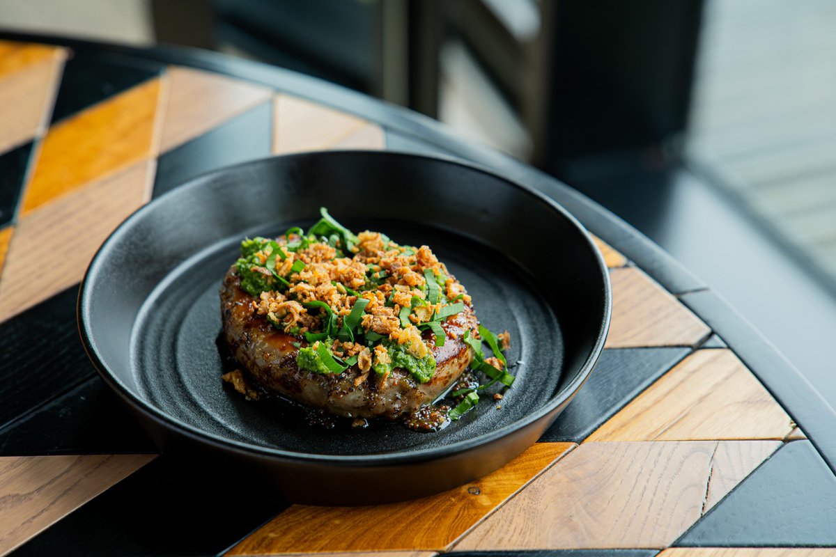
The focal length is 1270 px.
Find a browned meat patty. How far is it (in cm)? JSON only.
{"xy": [334, 386], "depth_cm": 48.8}
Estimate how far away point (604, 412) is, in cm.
50.7
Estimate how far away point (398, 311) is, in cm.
50.8
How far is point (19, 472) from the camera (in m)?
0.486
